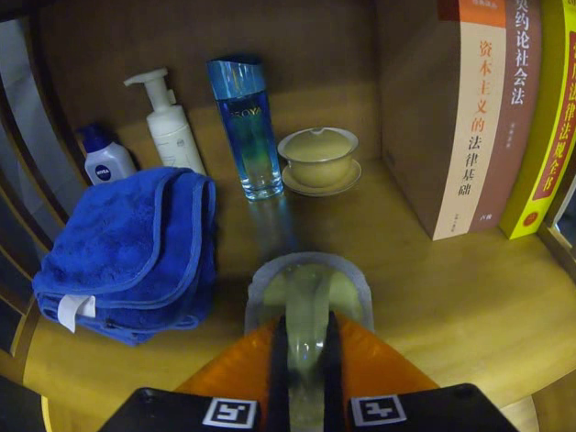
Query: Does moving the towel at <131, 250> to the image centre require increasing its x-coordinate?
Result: Yes.
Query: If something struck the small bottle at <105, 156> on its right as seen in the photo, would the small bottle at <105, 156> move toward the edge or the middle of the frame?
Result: The edge.
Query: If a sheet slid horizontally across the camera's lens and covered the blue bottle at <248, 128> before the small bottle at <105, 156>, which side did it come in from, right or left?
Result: Right.
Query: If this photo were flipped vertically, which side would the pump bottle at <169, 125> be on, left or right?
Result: Left.
